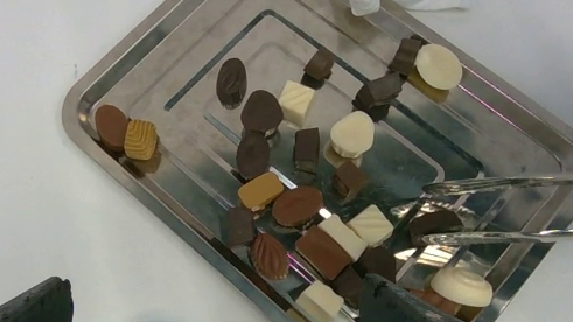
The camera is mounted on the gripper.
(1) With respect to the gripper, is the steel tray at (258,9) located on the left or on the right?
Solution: right
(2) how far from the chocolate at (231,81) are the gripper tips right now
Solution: approx. 277 mm
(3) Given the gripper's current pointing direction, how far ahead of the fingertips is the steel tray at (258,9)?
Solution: approx. 326 mm
